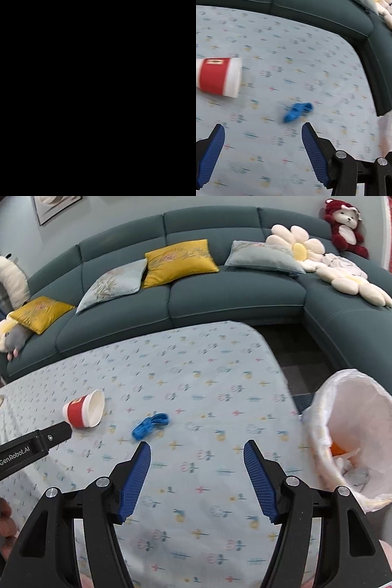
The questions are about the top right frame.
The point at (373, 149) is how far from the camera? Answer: ~32.4 cm
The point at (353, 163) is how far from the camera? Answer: ~7.6 cm
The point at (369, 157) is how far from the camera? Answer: ~30.9 cm
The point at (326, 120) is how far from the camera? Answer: ~30.8 cm
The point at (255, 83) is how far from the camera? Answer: ~28.5 cm
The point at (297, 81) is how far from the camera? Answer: ~32.5 cm
